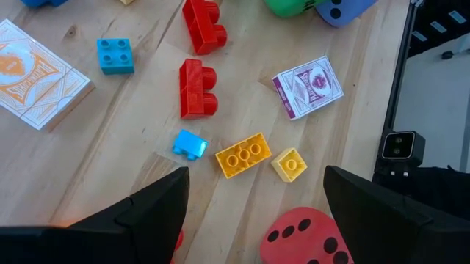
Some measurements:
With x increasing to the right across the image, is the x-coordinate of the small orange card seen at (42, 84) greater than that of the pink-red die seen at (302, 239)?
A. yes
B. no
B.

To put a marker next to the small orange card seen at (42, 84) on the side farthest from the block seen at (248, 152), should it go on the right or left of the small orange card seen at (42, 84) in the photo?
A. right
B. left
B.

If the photo were read like a map with north at the top, which of the small orange card seen at (42, 84) or the block seen at (248, 152) would be further north?
A. the small orange card
B. the block
A.

If this image were a map with north pointing down, which of the small orange card seen at (42, 84) or the block seen at (248, 152) would lie further north?
A. the block
B. the small orange card
A.

